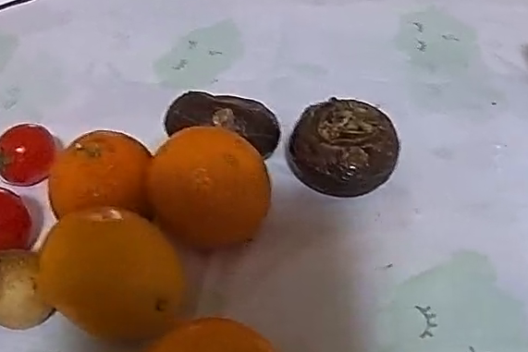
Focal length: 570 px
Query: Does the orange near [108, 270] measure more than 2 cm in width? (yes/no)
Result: Yes.
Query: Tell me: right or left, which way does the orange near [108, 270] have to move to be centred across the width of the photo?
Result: Right.
